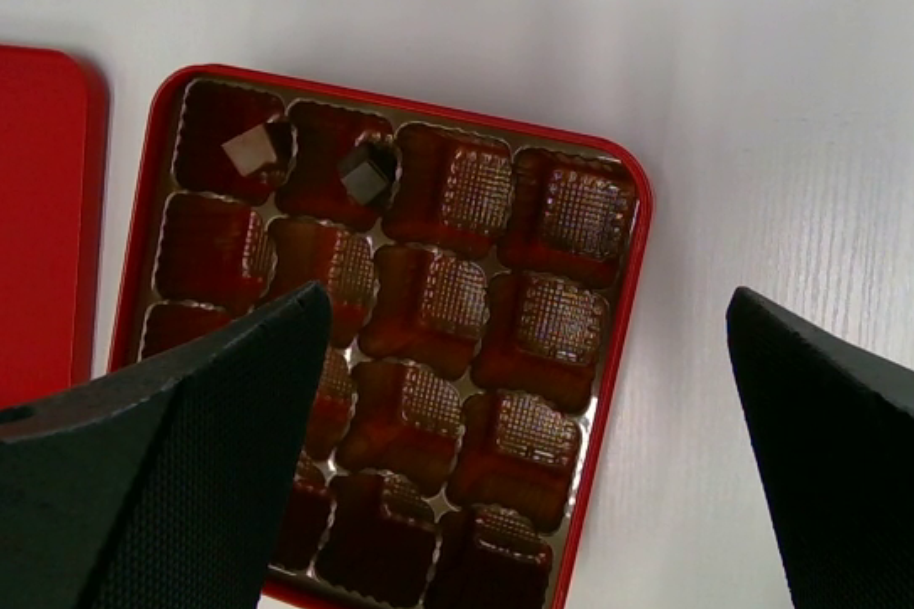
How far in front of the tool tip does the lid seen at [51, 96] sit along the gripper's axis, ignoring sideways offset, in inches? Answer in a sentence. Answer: The lid seen at [51, 96] lies ahead of the gripper tips, along the gripper axis, by 6.1 inches.
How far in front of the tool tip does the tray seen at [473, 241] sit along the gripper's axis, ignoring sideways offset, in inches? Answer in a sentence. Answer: The tray seen at [473, 241] lies ahead of the gripper tips, along the gripper axis, by 2.8 inches.
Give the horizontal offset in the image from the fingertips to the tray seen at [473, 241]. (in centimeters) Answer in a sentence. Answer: Measured sideways from the fingers, the position of the tray seen at [473, 241] is 2.1 centimeters left.
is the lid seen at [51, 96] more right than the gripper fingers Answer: No.
